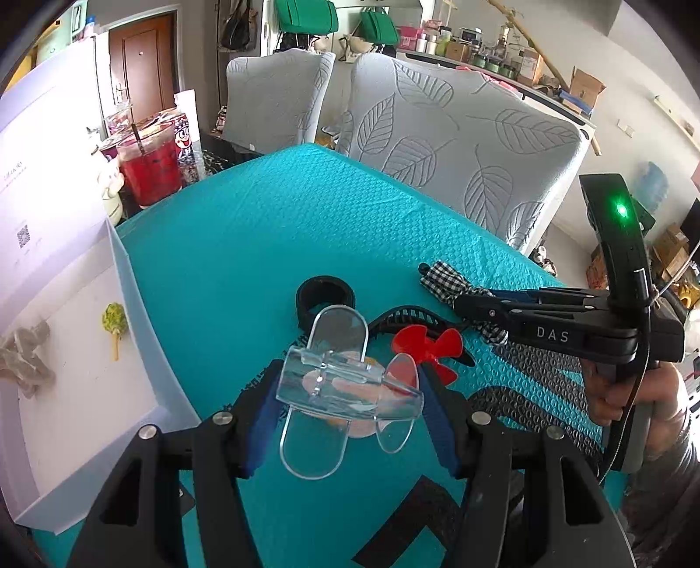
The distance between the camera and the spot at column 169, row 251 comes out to 228 mm.
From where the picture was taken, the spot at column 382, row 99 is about 393 mm away.
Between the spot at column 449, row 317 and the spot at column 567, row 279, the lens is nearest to the spot at column 449, row 317.
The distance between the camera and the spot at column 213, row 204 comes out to 272 mm.
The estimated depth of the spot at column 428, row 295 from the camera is 223 mm.
